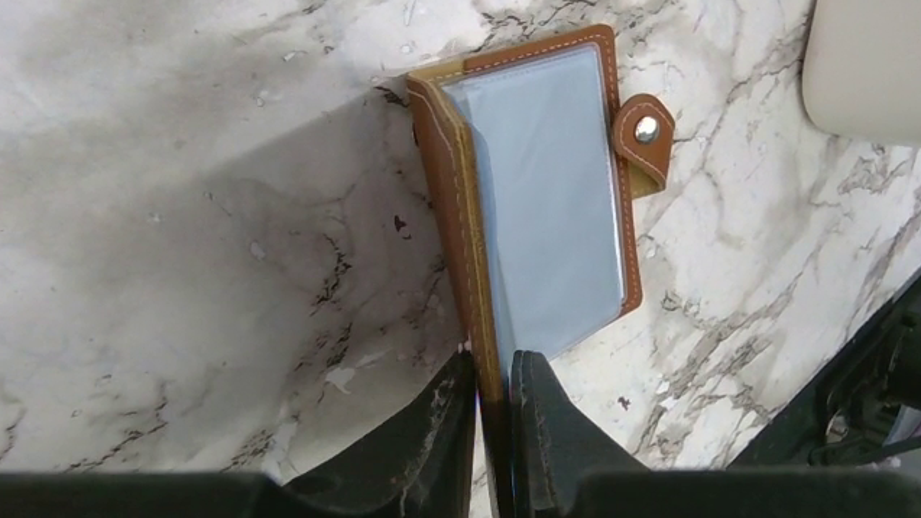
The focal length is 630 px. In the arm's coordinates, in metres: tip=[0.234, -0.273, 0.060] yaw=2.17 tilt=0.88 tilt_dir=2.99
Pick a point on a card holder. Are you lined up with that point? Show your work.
Card holder: pixel (542, 155)
Going straight down, the gripper lands at: (400, 316)
Gap right in the picture ≈ 0.041 m
Gap up in the picture ≈ 0.046 m
Picture right, in the arm's axes = (cos(yaw), sin(yaw)) = (cos(2.17), sin(2.17)) = (-0.564, 0.826)
Picture up, in the arm's axes = (-sin(yaw), cos(yaw)) = (-0.826, -0.564)
Move = gap right × picture right + gap up × picture up = 0.041 × (-0.564, 0.826) + 0.046 × (-0.826, -0.564) = (-0.061, 0.008) m
Goal = tip + move = (0.234, -0.273) + (-0.061, 0.008) = (0.173, -0.265) m
Distance to move = √((-0.061)² + 0.008²) = 0.062 m
Lined up (within 0.02 m)? 0.062 ≥ 0.02, so no
